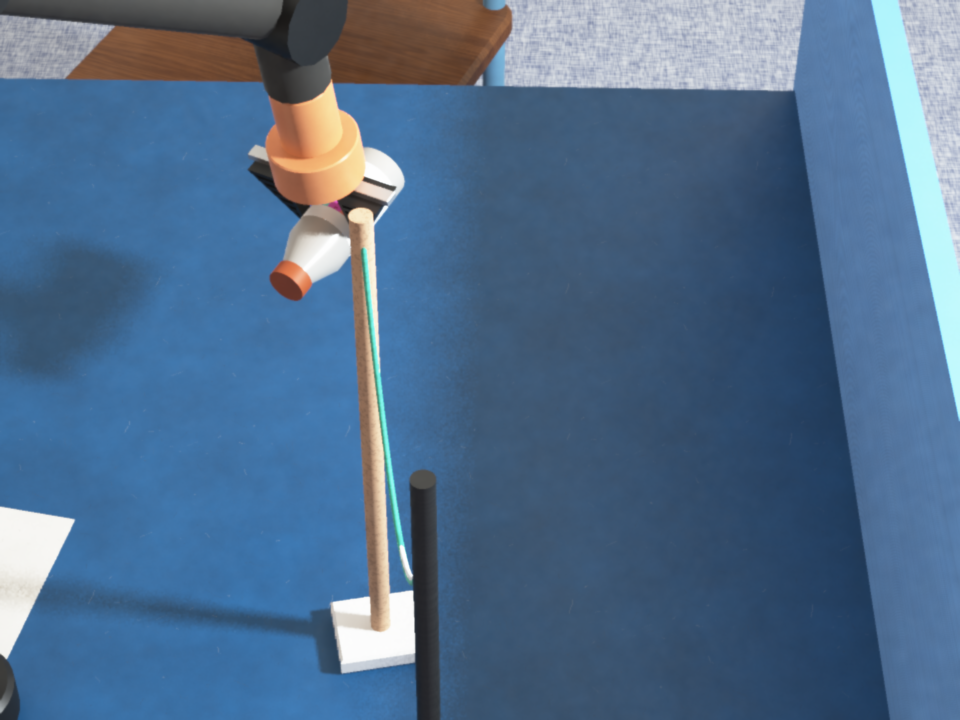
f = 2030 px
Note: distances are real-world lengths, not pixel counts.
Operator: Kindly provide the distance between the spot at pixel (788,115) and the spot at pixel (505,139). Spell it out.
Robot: twenty-eight centimetres
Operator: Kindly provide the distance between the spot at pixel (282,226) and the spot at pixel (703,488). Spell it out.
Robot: forty-eight centimetres
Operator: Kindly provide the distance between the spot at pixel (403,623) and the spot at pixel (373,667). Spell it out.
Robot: four centimetres
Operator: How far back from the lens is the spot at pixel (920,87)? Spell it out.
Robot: three hundred fourteen centimetres
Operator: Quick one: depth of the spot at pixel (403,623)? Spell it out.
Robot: one hundred forty-eight centimetres
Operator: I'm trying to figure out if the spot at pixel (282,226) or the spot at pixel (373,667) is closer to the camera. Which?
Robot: the spot at pixel (373,667)
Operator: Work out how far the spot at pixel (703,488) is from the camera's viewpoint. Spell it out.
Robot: one hundred sixty centimetres
